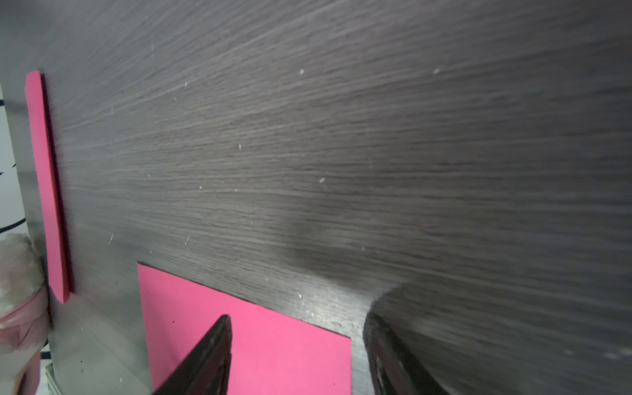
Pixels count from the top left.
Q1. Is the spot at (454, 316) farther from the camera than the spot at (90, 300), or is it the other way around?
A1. spot at (90, 300)

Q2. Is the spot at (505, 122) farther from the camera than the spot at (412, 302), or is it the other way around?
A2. spot at (412, 302)

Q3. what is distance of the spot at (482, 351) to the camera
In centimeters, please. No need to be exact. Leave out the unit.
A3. 8

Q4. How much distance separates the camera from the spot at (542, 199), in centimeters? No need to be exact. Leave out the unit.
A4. 7

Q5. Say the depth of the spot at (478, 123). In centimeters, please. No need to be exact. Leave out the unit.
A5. 7

